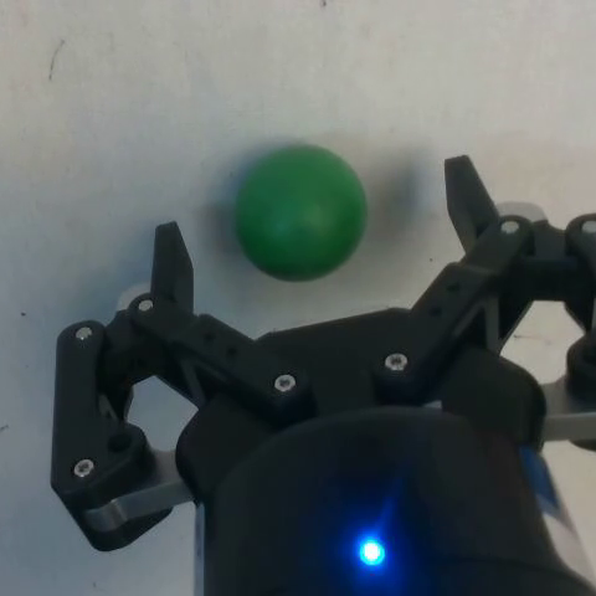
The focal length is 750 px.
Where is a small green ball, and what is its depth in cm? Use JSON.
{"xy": [299, 212], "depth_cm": 21.9}
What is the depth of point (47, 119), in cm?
23.6
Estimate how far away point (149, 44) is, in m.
0.224
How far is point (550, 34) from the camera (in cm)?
23.1
